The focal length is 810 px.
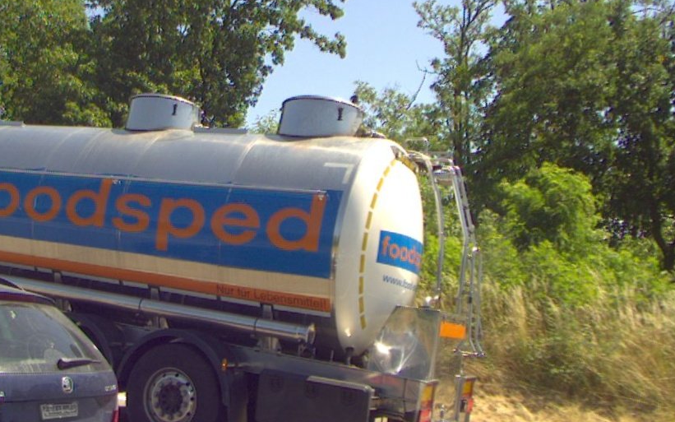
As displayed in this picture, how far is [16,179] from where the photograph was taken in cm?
882

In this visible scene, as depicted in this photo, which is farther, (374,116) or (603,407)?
(603,407)

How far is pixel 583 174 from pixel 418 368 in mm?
14549

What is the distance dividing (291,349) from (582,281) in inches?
386

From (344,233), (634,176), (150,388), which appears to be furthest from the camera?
(634,176)

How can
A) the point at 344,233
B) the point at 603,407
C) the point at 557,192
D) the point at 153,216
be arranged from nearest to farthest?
the point at 344,233
the point at 153,216
the point at 603,407
the point at 557,192

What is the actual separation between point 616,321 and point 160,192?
1052 centimetres

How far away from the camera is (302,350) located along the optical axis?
26.5 feet

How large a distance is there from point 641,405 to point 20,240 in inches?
410

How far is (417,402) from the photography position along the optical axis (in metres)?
6.88

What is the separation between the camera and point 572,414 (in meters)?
13.9

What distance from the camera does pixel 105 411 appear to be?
10.0ft

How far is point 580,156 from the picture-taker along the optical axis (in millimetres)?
25377

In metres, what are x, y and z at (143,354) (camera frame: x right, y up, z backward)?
(-0.80, -0.57, -3.28)

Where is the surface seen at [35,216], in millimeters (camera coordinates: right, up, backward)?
(-3327, -30, -8612)

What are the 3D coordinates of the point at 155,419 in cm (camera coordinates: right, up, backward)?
(-71, -79, -309)

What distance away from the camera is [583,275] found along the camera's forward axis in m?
20.3

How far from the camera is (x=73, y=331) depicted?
10.6 ft

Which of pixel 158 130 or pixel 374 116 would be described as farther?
pixel 158 130

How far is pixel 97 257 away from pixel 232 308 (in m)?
1.54

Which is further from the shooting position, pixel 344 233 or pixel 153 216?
pixel 153 216

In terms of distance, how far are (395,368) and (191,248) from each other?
7.38 ft

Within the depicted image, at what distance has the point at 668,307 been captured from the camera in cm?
1662
